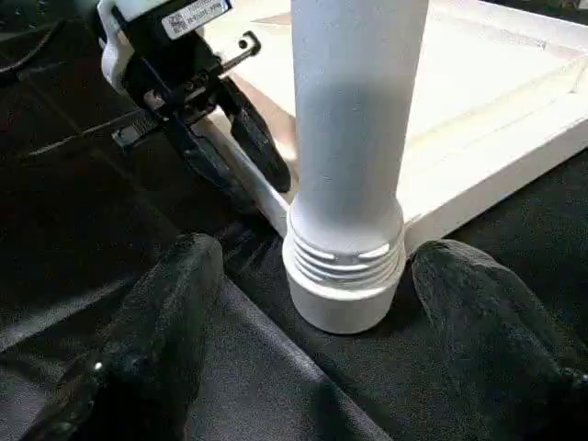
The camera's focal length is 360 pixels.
[request] Report the depth value at pixel [344, 337].
[reply] roughly 189 millimeters
